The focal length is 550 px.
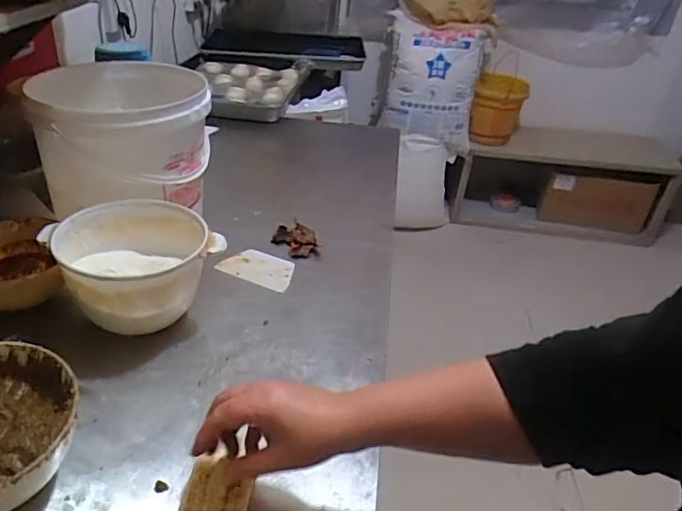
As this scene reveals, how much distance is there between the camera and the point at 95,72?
35.54 inches

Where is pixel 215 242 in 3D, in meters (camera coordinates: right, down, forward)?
(-0.155, -0.016, 0.668)

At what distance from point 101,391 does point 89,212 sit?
24.9 centimetres

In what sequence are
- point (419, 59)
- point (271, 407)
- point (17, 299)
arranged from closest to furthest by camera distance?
point (271, 407) < point (17, 299) < point (419, 59)

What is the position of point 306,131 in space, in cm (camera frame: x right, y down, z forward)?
(-8.8, -29.9, 135.0)

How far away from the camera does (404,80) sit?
8.744ft

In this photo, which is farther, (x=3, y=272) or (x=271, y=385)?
(x=3, y=272)

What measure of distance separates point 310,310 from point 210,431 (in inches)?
13.08

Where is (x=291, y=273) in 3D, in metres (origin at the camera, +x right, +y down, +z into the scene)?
(-0.076, 0.027, 0.831)

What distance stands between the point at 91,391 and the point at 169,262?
201 millimetres

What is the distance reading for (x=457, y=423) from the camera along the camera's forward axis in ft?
1.51

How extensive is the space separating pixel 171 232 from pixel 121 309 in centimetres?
16.0

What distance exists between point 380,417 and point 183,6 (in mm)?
1920

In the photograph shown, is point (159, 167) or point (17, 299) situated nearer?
point (17, 299)

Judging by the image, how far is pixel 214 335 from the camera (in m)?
0.68

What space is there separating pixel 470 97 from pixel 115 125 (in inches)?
89.52

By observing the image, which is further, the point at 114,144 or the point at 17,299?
the point at 114,144

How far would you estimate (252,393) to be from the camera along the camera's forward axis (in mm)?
453

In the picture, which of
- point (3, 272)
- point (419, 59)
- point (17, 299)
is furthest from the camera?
point (419, 59)

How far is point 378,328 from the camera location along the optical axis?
2.451ft

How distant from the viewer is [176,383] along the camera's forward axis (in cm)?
61.1

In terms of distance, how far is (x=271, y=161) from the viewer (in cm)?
133.0

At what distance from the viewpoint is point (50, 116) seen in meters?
0.69
